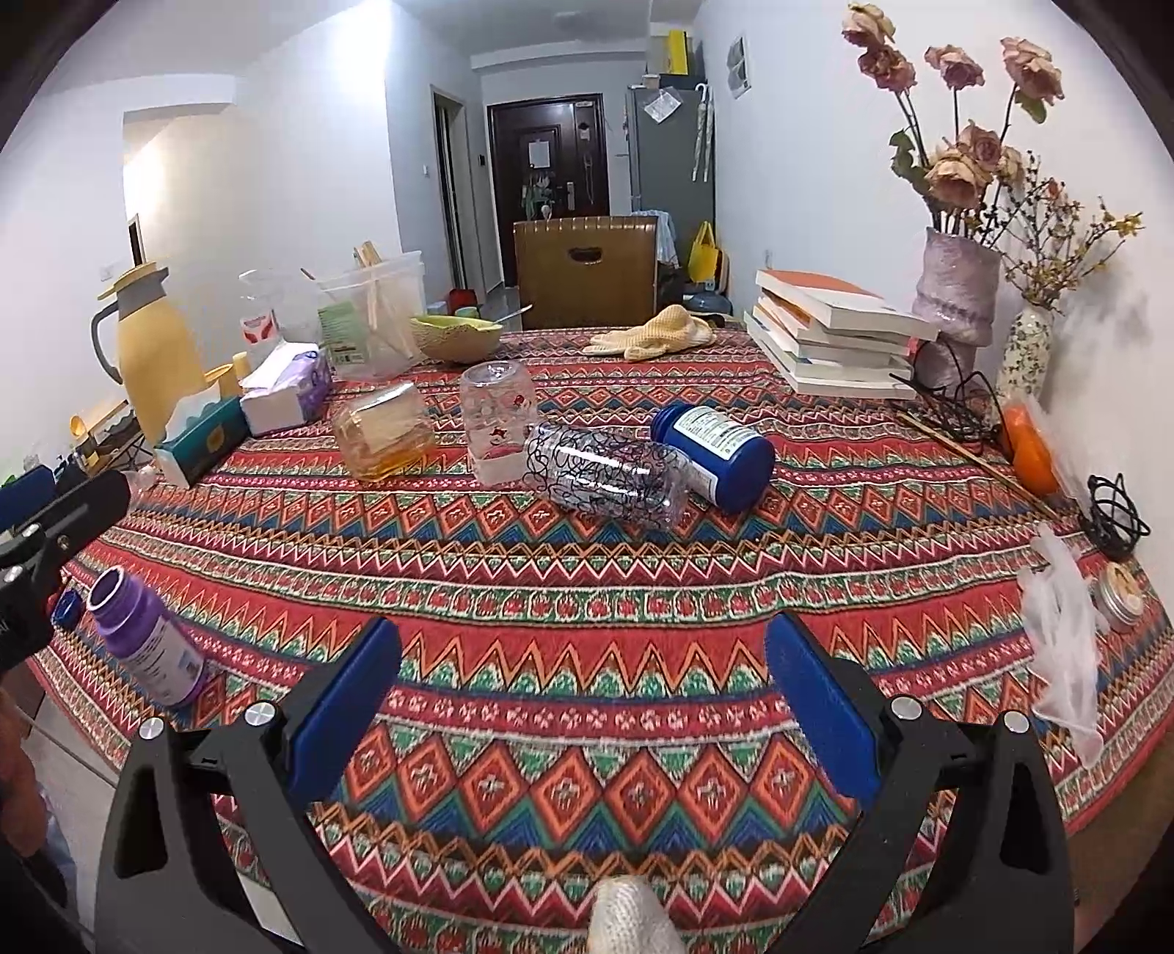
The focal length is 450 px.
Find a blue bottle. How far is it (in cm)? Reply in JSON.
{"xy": [731, 459], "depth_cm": 30.2}
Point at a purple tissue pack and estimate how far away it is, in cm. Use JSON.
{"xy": [287, 392], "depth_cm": 49.3}
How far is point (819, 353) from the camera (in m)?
0.50
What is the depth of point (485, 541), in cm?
33.1
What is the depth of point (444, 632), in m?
0.27
